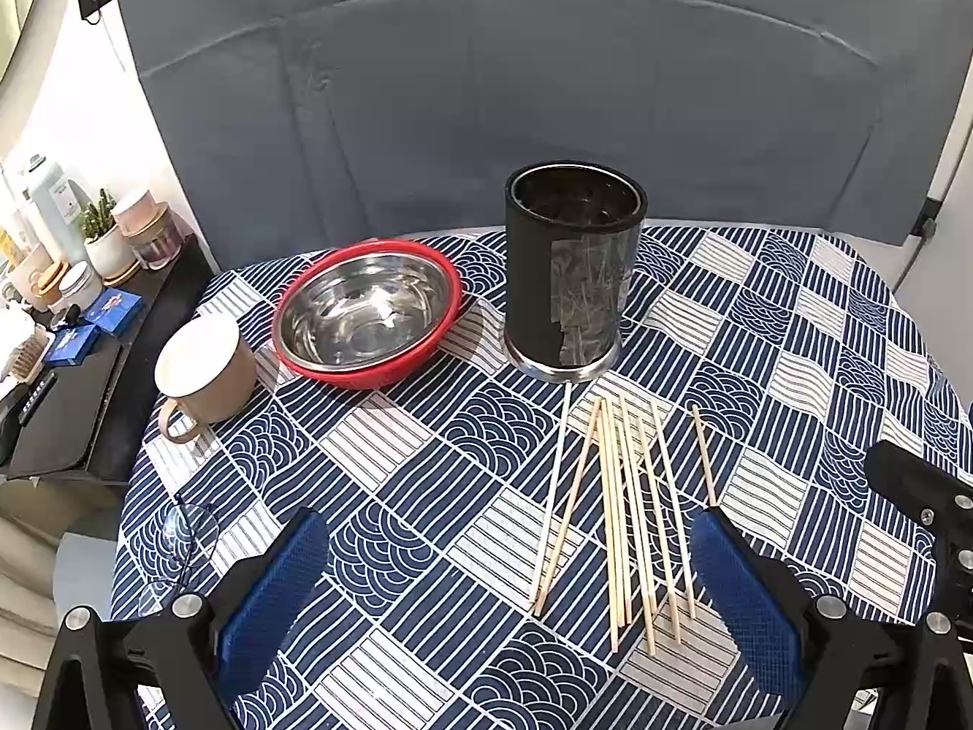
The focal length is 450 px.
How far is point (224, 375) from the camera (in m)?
0.34
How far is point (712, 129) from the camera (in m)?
0.44
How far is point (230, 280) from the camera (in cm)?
51.1
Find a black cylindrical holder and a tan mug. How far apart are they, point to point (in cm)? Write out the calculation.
Black cylindrical holder: pixel (579, 253), depth ≈ 29.7 cm
Tan mug: pixel (206, 369), depth ≈ 33.6 cm
Offset across the image ≈ 32.6 cm
Depth offset = 33.6 - 29.7 = 3.9 cm
Total distance = sqrt(offset across the image^2 + depth offset^2) = sqrt(32.6^2 + 3.9^2) = 32.8 cm
